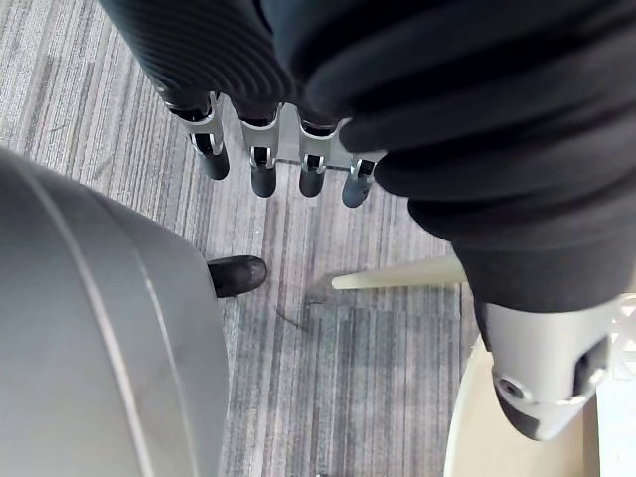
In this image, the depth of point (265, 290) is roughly 54cm.
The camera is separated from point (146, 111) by 55cm.
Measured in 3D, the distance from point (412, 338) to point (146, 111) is 66cm.
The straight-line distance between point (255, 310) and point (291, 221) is 18cm.
